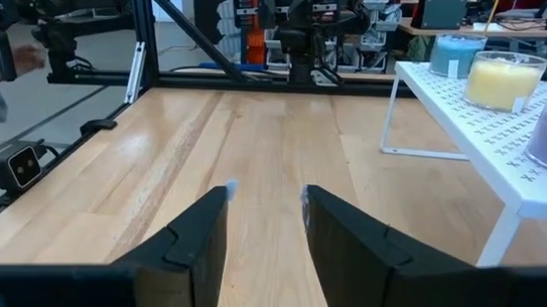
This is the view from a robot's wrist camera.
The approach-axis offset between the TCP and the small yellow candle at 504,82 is 178 millimeters.
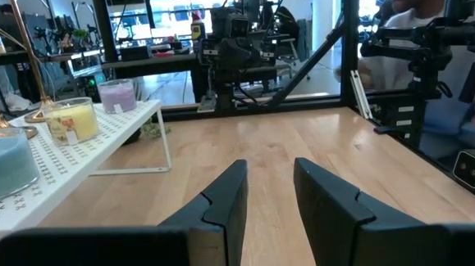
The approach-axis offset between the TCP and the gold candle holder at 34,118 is 274 millimeters.
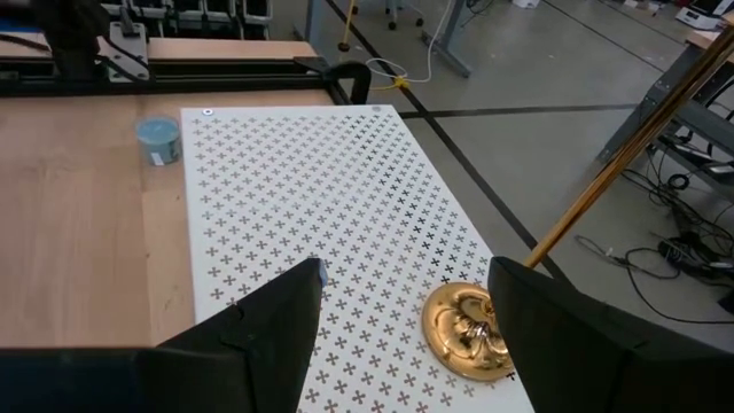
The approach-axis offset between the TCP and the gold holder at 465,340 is 87 millimeters.
